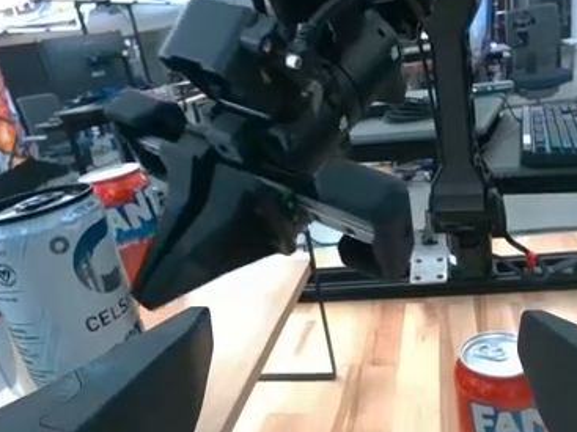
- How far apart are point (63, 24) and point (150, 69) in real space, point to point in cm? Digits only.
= 94.2
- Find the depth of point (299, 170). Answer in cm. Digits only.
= 25.8
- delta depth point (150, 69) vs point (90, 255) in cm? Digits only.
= 500.5
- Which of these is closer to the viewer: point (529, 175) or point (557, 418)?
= point (557, 418)
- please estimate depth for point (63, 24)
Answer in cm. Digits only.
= 523.9
